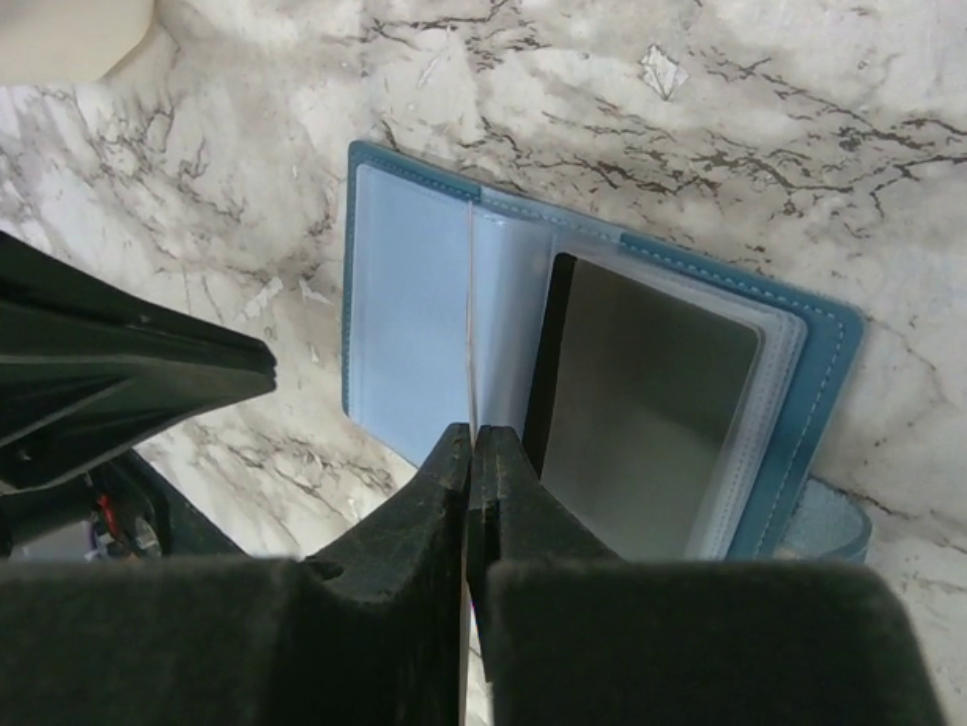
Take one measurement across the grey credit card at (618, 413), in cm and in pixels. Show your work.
Real size ~ 5.2 cm
Edge pixels: (533, 382), (720, 451)
Size in pixels = sqrt((720 - 533)**2 + (451 - 382)**2) = 199 px
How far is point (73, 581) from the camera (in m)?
0.033
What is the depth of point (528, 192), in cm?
18.2
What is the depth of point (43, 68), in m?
0.259
